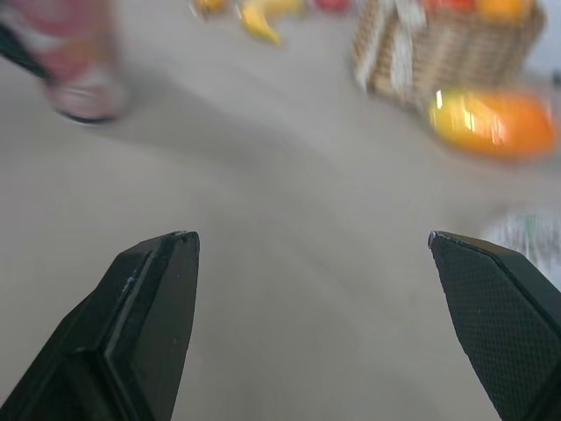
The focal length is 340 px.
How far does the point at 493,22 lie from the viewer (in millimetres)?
322

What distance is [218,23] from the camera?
481 mm

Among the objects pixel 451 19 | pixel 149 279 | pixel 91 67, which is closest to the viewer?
pixel 149 279

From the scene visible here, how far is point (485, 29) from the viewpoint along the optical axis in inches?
12.83

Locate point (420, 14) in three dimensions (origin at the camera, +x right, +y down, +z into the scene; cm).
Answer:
(13.2, -18.8, 33.0)

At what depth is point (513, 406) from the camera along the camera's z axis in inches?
2.60

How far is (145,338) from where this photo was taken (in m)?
0.060

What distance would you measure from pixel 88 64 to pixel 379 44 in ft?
0.925

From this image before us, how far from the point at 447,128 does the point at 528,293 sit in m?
0.285

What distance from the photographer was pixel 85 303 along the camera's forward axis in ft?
0.201

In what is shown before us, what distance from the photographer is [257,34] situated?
46.9 centimetres

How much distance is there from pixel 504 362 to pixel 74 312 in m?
0.084

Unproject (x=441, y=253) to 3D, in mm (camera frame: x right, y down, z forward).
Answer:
(44, 12, 96)

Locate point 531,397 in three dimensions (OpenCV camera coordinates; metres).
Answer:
(0.045, 0.034, 0.062)

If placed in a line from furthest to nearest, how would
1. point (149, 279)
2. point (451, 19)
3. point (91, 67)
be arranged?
point (451, 19)
point (91, 67)
point (149, 279)

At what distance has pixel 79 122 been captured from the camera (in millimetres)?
280

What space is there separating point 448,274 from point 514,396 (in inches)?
1.27

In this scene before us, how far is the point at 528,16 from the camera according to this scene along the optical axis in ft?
1.071

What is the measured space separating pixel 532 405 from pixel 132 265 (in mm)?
79

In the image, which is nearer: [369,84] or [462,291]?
[462,291]

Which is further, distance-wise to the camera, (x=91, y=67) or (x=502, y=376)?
(x=91, y=67)

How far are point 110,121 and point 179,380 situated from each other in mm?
265
